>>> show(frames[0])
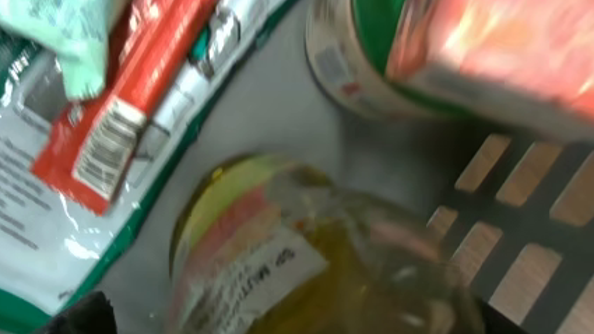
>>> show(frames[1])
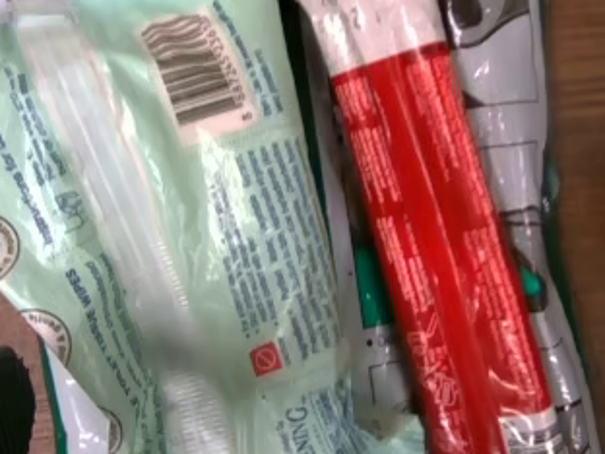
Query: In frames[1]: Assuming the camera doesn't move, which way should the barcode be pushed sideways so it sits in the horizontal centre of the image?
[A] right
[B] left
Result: A
